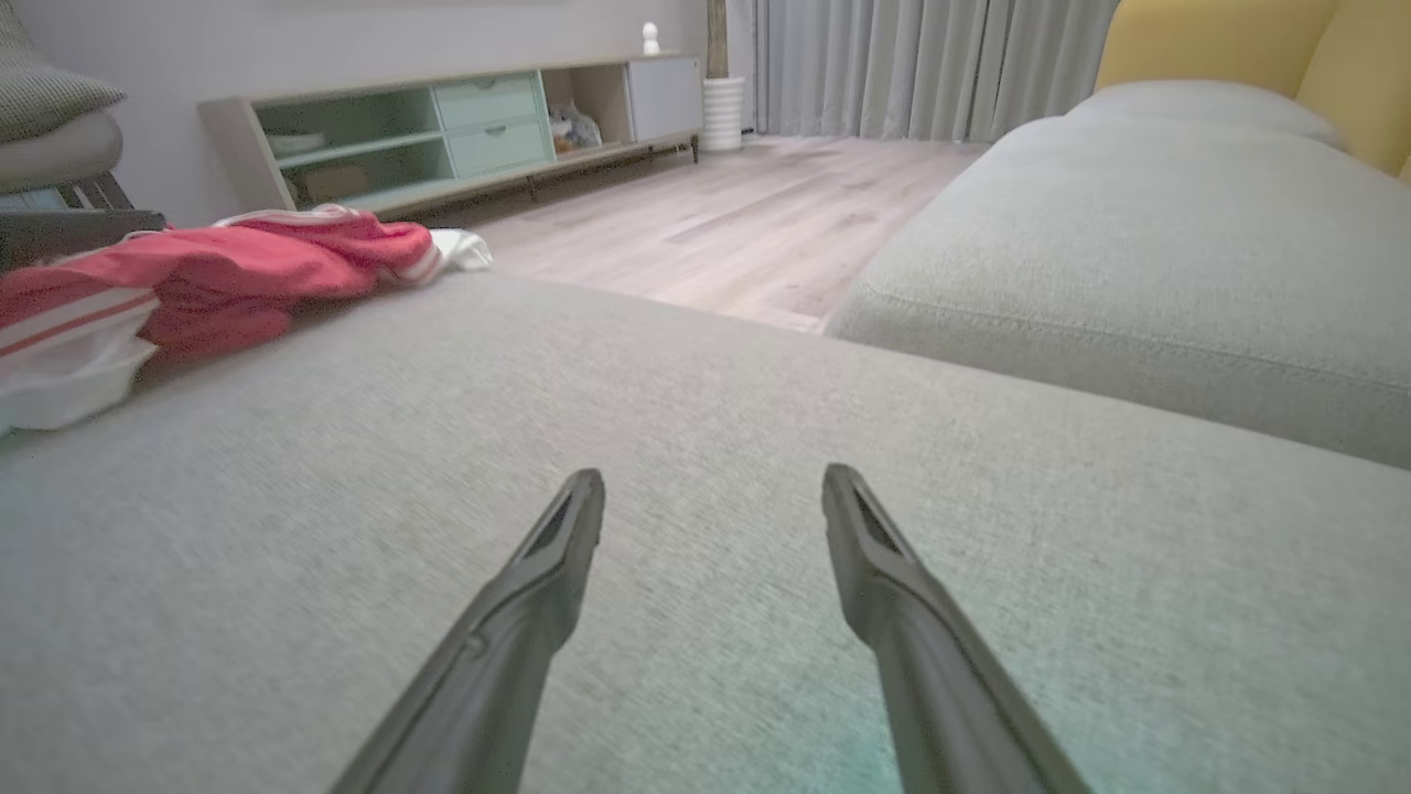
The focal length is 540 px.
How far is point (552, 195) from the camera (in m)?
2.400
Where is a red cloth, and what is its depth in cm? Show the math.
Pixel: (233, 271)
Edges: (209, 227), (231, 351)
Apparent size = √((231 - 209)² + (351 - 227)²) = 126 px
True size ≈ 6.9 cm
Depth = focal length · true size / apparent size = 540 · 6.9 / 126 = 29.6 cm
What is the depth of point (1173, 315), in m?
0.359
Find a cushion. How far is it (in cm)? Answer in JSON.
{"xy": [1159, 266], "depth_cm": 39.0}
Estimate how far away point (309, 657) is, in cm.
13.2
